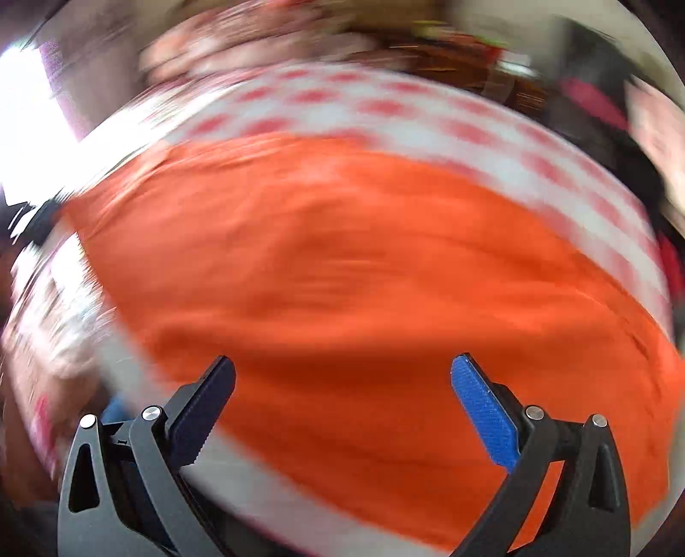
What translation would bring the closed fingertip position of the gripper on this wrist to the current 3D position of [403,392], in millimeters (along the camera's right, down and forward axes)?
(31, 21, 2)

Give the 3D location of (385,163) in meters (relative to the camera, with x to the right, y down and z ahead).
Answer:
(0.037, -0.107, 0.214)

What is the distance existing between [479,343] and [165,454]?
15.7 cm

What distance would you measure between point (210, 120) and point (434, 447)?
18.00 inches

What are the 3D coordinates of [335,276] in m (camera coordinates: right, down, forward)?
(-0.006, -0.005, 0.165)

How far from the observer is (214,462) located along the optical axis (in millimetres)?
115

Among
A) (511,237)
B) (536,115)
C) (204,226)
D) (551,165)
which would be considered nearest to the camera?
(511,237)

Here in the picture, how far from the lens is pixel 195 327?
154 mm

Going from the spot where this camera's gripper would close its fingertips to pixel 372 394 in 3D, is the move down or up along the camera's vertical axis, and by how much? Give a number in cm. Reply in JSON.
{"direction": "down", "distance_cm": 2.2}

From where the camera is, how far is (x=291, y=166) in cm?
21.5

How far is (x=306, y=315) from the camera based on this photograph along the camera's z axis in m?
0.155

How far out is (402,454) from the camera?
116 mm

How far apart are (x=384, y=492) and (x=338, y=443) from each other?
38 mm

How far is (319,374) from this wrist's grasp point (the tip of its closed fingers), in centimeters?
2.1

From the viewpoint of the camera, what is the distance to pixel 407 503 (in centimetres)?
10.3

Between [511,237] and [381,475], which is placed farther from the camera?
[511,237]

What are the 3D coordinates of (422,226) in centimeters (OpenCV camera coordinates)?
(5.4, -4.0, 17.4)

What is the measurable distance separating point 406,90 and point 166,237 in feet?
1.281

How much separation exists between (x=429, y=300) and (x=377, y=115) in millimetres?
253

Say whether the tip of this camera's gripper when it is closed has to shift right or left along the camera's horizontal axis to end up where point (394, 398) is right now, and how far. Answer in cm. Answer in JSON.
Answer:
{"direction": "right", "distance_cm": 2.6}

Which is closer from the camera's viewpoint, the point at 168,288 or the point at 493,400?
the point at 493,400

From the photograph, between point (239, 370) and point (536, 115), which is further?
point (536, 115)

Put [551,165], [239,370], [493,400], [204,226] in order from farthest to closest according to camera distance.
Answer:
[551,165] → [204,226] → [239,370] → [493,400]

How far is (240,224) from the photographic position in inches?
7.41

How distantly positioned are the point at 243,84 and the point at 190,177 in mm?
316

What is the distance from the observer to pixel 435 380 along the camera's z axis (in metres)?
0.133

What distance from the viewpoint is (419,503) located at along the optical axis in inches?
4.01
